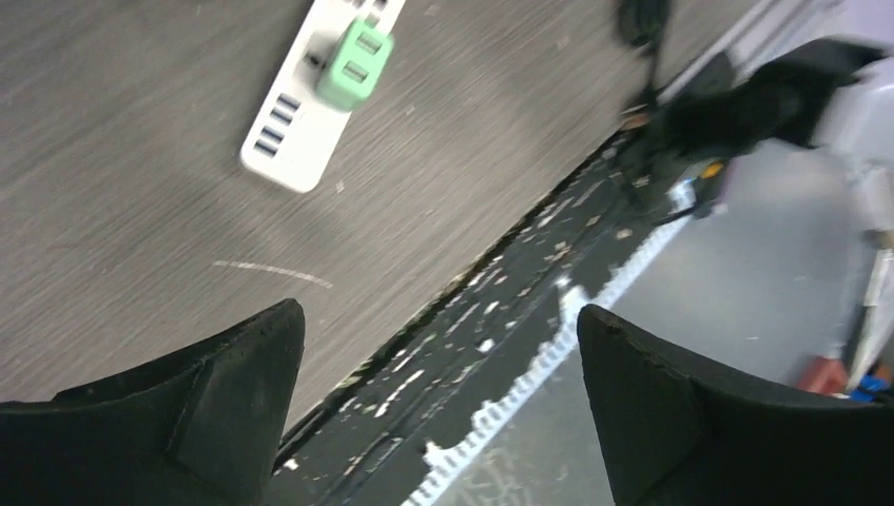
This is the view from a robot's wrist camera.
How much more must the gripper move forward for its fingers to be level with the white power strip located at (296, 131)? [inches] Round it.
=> 6 in
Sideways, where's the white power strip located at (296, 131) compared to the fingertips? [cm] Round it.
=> left: 9 cm
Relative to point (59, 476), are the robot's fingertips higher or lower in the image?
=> higher
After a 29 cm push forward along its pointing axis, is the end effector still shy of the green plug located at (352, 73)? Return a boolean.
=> false
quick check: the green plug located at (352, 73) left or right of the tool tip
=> left
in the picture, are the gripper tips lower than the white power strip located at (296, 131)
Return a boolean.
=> true
